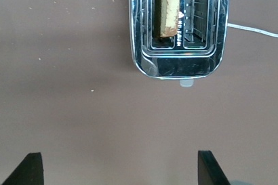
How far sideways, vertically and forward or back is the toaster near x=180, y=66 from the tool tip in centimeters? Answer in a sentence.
8.3 cm to the right, 1.9 cm up and 26.8 cm forward to get there.
